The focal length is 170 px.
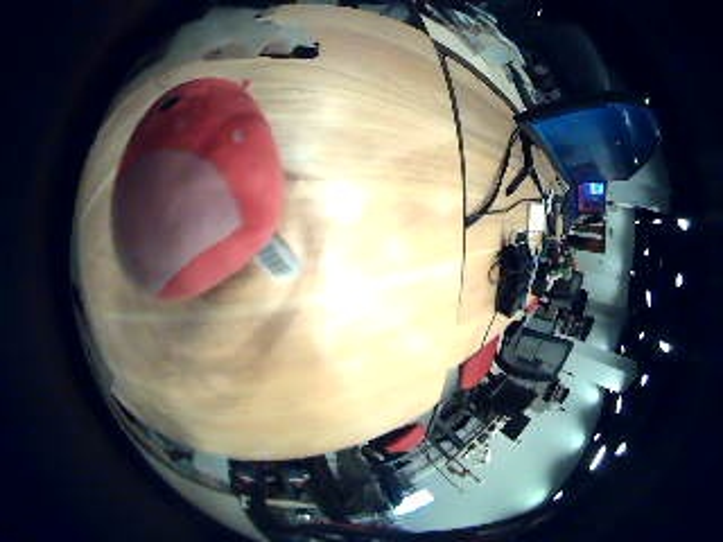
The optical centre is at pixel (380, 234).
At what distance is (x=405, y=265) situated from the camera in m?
0.180

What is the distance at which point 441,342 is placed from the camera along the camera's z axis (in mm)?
231

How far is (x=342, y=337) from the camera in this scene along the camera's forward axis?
158mm

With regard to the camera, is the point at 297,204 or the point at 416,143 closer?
the point at 297,204

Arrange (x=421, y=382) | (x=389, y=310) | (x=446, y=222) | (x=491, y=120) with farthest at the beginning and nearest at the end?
(x=491, y=120), (x=421, y=382), (x=446, y=222), (x=389, y=310)

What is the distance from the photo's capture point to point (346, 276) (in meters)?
0.153

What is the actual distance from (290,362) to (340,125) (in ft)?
0.760

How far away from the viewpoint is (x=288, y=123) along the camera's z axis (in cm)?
11.2

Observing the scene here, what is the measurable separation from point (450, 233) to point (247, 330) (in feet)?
0.806

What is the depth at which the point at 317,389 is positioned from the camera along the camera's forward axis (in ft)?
0.497

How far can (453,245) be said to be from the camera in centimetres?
21.1

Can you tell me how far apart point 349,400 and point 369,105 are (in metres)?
0.347

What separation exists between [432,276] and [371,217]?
10.6 cm

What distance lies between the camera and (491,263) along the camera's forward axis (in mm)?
346

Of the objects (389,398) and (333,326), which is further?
(389,398)

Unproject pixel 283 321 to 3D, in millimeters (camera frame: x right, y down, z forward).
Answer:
(-83, 66, 132)

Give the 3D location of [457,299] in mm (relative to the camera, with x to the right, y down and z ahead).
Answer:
(119, 76, 231)

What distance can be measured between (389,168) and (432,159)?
0.207 ft

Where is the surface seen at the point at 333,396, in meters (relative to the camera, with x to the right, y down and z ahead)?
(-0.054, 0.182, 0.161)

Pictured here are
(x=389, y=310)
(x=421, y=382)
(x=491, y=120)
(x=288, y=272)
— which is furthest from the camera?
(x=491, y=120)

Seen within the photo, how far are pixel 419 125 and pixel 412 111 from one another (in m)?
0.018

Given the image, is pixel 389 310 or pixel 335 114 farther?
pixel 389 310

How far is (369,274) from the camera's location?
0.163 m
